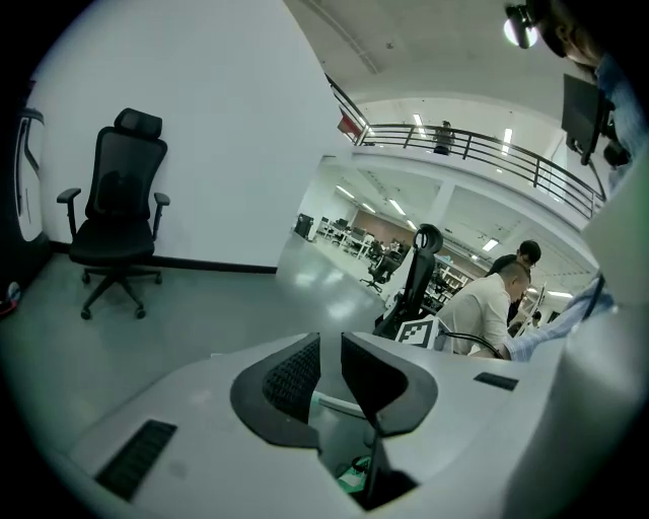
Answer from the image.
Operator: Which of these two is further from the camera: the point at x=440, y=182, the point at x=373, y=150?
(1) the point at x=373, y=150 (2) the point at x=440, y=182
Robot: 1
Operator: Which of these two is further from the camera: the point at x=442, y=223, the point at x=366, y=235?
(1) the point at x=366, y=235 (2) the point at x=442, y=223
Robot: 1
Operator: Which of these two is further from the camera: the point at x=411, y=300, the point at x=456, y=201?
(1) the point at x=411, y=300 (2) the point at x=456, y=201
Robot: 2
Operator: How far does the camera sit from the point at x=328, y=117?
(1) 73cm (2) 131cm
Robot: 2
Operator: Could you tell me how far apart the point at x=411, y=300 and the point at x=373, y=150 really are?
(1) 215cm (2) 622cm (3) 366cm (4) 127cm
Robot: 3
